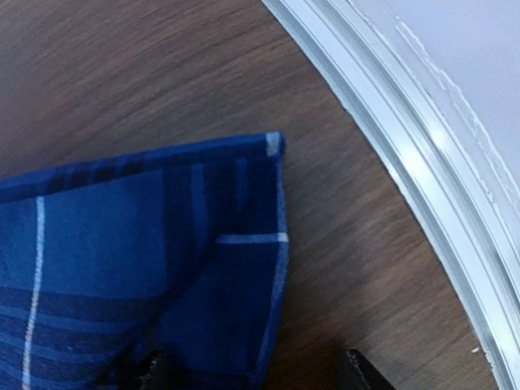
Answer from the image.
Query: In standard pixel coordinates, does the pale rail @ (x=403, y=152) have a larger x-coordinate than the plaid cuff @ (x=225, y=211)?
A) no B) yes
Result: B)
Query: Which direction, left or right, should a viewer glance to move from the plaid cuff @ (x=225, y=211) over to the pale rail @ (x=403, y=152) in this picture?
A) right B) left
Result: A)
